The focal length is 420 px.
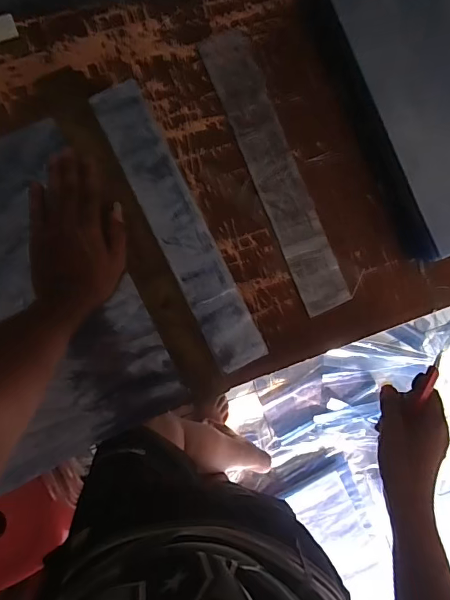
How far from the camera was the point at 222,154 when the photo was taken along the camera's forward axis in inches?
21.46

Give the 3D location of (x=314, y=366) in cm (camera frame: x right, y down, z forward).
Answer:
(30.6, 22.8, 145.0)

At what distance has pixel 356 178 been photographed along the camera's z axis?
555mm

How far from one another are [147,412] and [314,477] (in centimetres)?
104.3

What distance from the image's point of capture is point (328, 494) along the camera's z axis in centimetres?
139.7

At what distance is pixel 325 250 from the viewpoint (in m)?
0.548

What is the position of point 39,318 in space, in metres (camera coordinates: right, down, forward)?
(-0.179, 0.018, 0.407)

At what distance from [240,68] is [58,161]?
260 mm

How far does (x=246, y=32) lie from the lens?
1.814 ft

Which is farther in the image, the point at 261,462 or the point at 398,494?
the point at 261,462

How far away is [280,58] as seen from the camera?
0.552 m

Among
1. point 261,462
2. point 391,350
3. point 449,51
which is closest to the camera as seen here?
point 449,51

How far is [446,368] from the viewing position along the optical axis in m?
1.525

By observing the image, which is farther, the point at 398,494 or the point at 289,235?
the point at 289,235

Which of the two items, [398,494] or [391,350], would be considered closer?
[398,494]

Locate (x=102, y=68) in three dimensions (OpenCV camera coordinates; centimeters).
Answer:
(-15.4, -29.1, 53.1)

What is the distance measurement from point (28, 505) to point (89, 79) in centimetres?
75.7

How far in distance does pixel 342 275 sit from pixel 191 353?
0.220 m

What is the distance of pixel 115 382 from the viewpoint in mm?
532

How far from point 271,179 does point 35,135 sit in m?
0.299

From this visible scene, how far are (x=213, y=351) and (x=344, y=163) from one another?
0.986 feet

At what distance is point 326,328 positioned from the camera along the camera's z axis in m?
0.556

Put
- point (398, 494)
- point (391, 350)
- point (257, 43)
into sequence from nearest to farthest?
point (398, 494), point (257, 43), point (391, 350)
